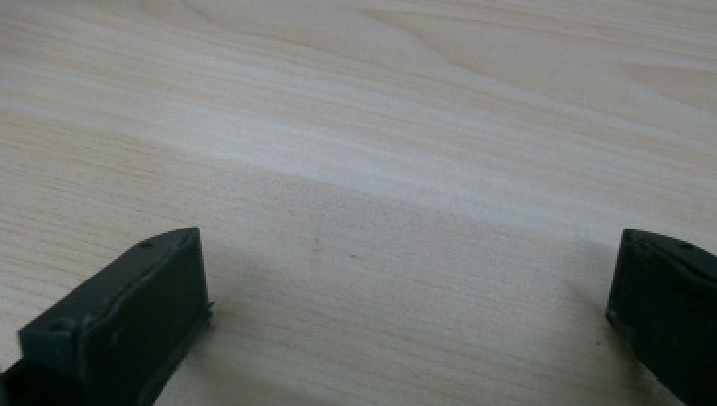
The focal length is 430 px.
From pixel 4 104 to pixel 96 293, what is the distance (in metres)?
0.137

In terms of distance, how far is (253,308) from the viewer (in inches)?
4.74

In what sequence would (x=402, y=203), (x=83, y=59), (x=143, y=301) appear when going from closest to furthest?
(x=143, y=301) → (x=402, y=203) → (x=83, y=59)

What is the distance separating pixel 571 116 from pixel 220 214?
123 mm

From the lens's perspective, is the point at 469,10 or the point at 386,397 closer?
the point at 386,397

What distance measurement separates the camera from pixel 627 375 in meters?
0.109

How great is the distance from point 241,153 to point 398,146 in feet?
0.172

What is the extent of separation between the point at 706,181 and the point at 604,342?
0.067m

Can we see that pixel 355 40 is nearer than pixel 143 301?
No

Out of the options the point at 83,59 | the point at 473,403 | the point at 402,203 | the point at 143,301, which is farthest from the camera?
the point at 83,59

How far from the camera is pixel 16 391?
2.20 inches

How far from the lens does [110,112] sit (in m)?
0.153

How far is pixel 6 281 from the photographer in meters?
0.126

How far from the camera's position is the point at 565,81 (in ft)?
0.508

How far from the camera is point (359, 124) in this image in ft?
0.485

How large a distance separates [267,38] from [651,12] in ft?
0.507

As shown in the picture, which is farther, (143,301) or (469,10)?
(469,10)

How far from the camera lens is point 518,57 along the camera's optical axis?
0.160m

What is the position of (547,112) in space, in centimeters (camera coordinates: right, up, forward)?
(6.6, 3.2, 14.8)

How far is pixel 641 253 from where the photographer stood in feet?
0.268

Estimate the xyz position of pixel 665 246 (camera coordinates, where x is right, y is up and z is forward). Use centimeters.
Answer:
(5.9, -0.8, 8.0)

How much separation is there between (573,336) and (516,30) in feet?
0.385

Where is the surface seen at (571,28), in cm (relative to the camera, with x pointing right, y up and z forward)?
(8.4, 6.9, 16.8)
